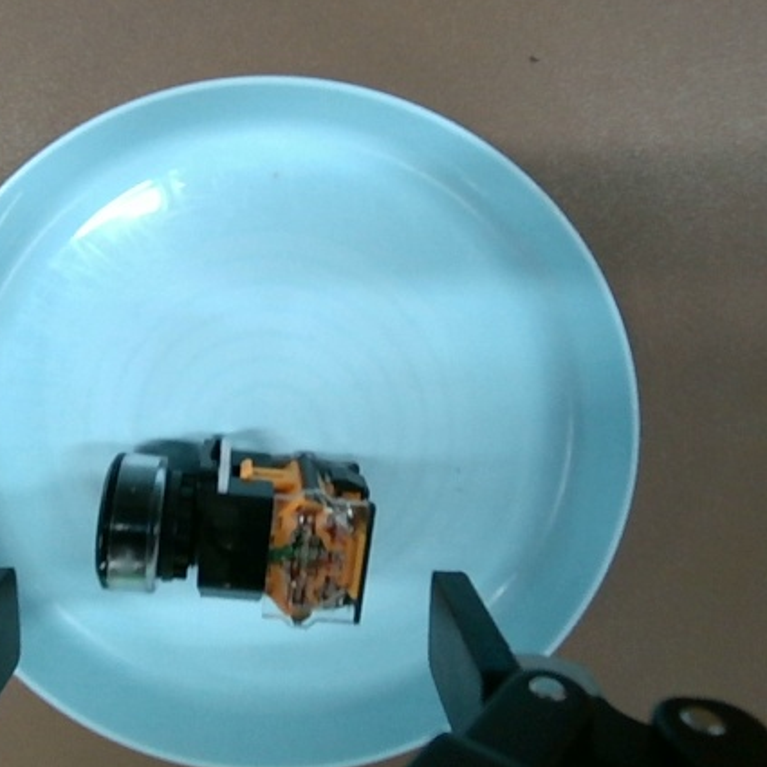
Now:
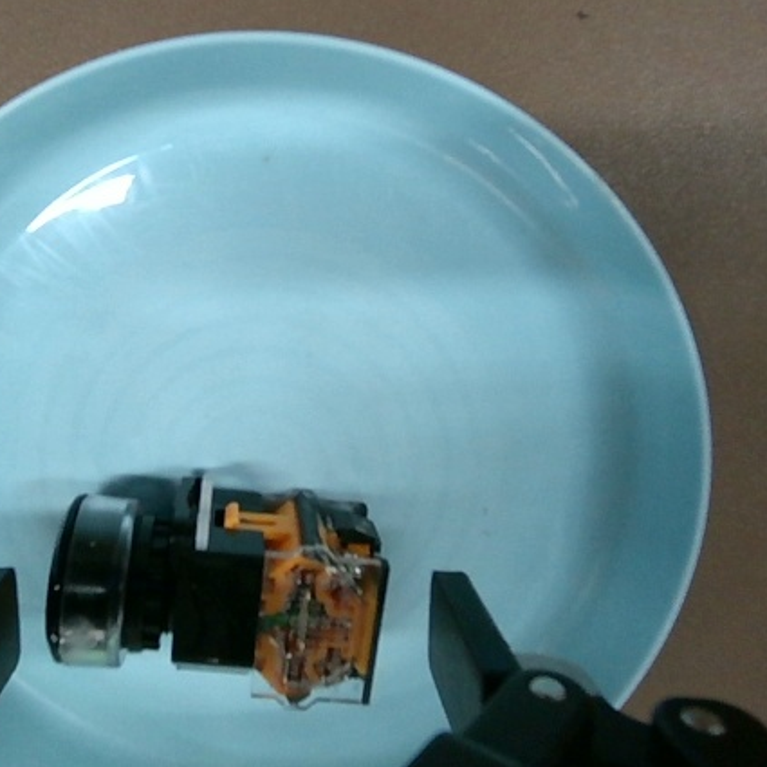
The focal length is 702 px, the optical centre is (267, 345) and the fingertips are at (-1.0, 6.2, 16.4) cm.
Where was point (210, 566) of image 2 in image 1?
[230, 508]
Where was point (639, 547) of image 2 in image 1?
[583, 506]
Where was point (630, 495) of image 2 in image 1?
[577, 461]
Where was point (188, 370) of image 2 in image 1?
[210, 351]
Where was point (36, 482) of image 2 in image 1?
[82, 445]
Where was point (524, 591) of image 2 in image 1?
[491, 540]
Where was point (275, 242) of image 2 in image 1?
[282, 244]
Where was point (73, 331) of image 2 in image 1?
[113, 317]
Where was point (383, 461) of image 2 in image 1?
[372, 428]
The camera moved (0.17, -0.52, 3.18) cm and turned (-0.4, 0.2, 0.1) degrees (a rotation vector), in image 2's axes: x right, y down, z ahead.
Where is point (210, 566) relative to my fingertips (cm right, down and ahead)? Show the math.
Match in image 1: (230, 508)
Lens distortion: small
With the camera's turn undone = (230, 508) rotated by (0.4, -0.2, -0.1) degrees = (228, 503)
Shift in y = 503 − 566 = -63 px
Pixels from centre = 503 − 345 = 158 px
Depth = (focal length × move down − pixels from centre × move ahead) ÷ shift = (702 × (-0.52) − 158 × 3.18) ÷ (-63) = (-365.04 − 502.44) ÷ (-63) = -867.48 ÷ (-63) = 13.8 cm
Right of the camera = (x − centre x) × depth ÷ focal length = (210 − 267) × 13.8 ÷ 702 = -1.1 cm
Down from the camera = (y − centre y) × depth ÷ focal length = (566 − 345) × 13.8 ÷ 702 = 4.3 cm
Offset = (right, down, depth) − fingertips = (-1.1, 4.3, 13.8) − (-1.0, 6.2, 16.4) = (-0.1, -1.9, -2.6) cm
Between the fingers? no
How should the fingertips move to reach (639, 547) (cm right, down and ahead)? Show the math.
Match in image 1: (583, 506)
Lens distortion: small
With the camera's turn undone = (583, 506) rotated by (0.4, -0.2, -0.1) degrees = (580, 500)
Shift in x = 580 − 639 = -59 px
Pixels from centre = 580 − 267 = 313 px
Depth = (focal length × move right − pixels from centre × move ahead) ÷ shift = (702 × 0.17 − 313 × 3.18) ÷ (-59) = (119.34 − 995.34) ÷ (-59) = -876 ÷ (-59) = 14.8 cm
Right of the camera = (x − centre x) × depth ÷ focal length = (639 − 267) × 14.8 ÷ 702 = 7.8 cm
Down from the camera = (y − centre y) × depth ÷ focal length = (547 − 345) × 14.8 ÷ 702 = 4.3 cm
Offset = (right, down, depth) − fingertips = (7.8, 4.3, 14.8) − (-1.0, 6.2, 16.4) = (8.8, -1.9, -1.6) cm
Between the fingers? no
